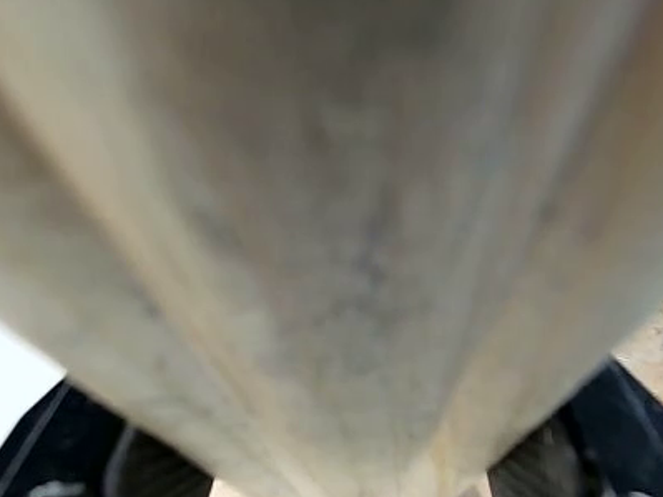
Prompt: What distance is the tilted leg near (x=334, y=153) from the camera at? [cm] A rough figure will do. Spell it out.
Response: four centimetres

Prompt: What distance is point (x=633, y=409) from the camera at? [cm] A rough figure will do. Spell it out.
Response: six centimetres

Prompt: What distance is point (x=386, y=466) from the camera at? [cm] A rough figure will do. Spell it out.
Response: seven centimetres

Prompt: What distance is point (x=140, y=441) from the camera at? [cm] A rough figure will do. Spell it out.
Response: six centimetres

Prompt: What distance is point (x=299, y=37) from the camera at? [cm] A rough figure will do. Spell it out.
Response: four centimetres

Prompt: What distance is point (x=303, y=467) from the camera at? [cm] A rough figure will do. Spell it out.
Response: seven centimetres

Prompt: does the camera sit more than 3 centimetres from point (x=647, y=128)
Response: yes

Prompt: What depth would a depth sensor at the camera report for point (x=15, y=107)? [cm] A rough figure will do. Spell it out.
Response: four centimetres

